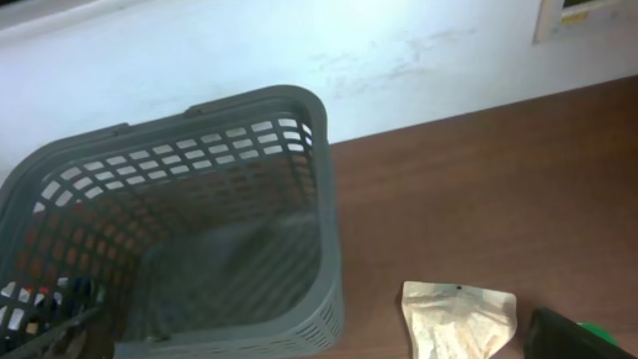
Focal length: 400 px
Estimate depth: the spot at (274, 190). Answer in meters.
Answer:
0.637 m
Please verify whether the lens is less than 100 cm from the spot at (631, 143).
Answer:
yes
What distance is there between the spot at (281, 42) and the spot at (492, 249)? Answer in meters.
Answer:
0.446 m
